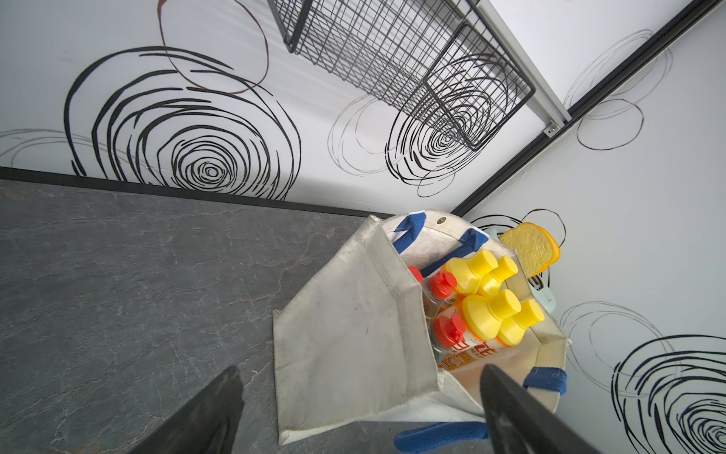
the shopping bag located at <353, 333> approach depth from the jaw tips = 12 cm.
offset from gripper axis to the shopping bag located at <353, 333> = 1 cm to the left, then 11 cm down.
